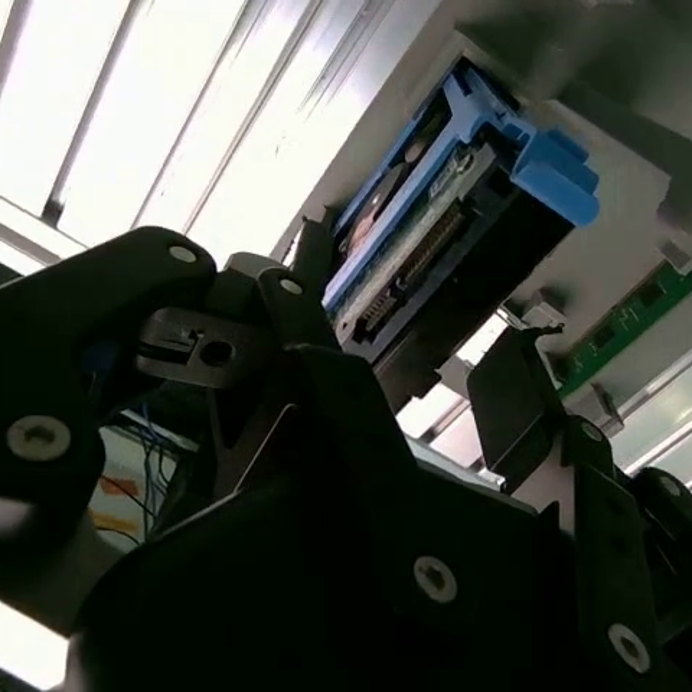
Q: Depth estimate for the green memory strip located at [653, 299], please.
A: 264 mm
Q: Need the green memory strip located at [653, 299]'s length.
A: 74 mm
